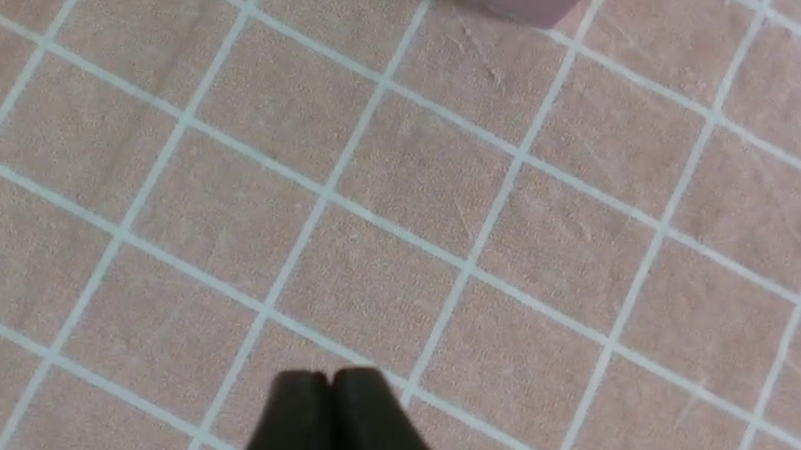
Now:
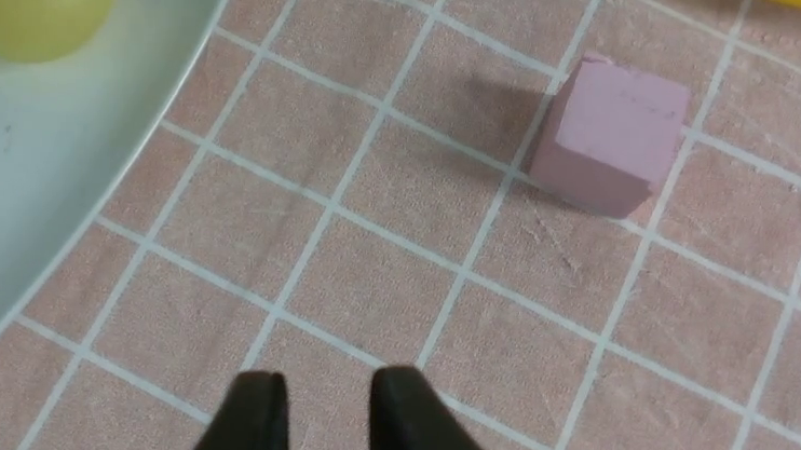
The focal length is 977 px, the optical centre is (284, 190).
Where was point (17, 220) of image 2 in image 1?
out of view
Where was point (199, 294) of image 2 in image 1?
[102, 98]
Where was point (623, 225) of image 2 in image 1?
[550, 35]
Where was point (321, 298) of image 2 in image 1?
[234, 106]
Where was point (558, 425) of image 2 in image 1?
[471, 237]
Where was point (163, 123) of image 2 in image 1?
out of view
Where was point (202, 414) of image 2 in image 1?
[106, 223]
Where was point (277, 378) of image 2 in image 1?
on the gripper
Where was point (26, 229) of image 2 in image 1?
out of view
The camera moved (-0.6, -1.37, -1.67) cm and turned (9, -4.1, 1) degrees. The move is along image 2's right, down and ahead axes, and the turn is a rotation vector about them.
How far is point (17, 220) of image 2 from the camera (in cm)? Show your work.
Match in image 1: out of view, so can't triangulate
Depth ≈ 31.8 cm
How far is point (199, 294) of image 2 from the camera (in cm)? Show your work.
Match in image 1: (102, 98)
Lens distortion: small
Corrected for the turn = (102, 98) rotated by (-9, 4.1, -1) degrees = (174, 255)
Parallax in y = 255 − 294 = -39 px
Pixels from centre = 255 − 190 = 65 px
Depth = (focal length × move down − pixels from centre × move ahead) / parallax = (977 × (-1.37) − 65 × (-1.67)) / (-39) = (-1338.49 − (-108.55)) / (-39) = -1229.94 / (-39) = 31.5 cm
